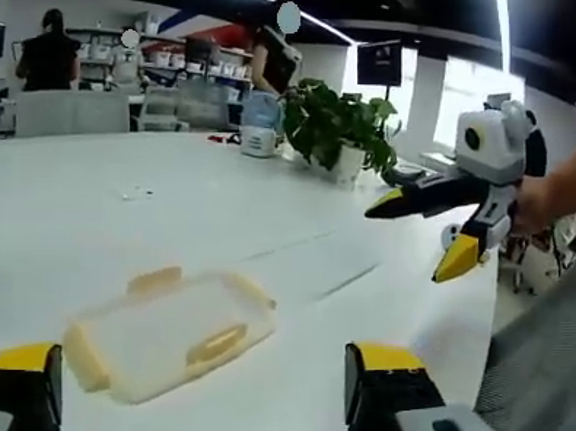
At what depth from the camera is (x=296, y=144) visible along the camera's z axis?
3.109 ft

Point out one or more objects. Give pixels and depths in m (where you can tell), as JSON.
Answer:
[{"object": "potted plant", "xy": [337, 131], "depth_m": 0.817}, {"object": "white table", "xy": [48, 216], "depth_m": 0.353}, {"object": "bottle", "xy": [257, 127], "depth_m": 0.962}, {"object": "clear plastic food container", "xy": [169, 332]}]

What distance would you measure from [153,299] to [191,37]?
4.467 m

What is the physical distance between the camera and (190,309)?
0.282 metres

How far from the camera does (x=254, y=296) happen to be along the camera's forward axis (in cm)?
32.2

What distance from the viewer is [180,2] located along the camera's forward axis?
4510 mm

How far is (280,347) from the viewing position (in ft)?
0.885

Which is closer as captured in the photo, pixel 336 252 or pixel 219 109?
pixel 336 252

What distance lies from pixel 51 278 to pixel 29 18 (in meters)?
5.828

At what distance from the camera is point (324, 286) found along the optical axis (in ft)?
1.264

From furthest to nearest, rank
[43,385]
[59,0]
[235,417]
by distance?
[59,0] > [235,417] > [43,385]

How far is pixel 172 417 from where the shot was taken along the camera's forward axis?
0.172 m

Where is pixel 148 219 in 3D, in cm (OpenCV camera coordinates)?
(-20.9, 0.6, 43.1)

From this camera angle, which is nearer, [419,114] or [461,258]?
[461,258]

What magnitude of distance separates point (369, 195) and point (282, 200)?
12.20 inches

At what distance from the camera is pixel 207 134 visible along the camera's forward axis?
4.052ft

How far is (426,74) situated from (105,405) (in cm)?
658.2

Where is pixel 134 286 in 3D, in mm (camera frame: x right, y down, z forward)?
(-138, 67, 254)
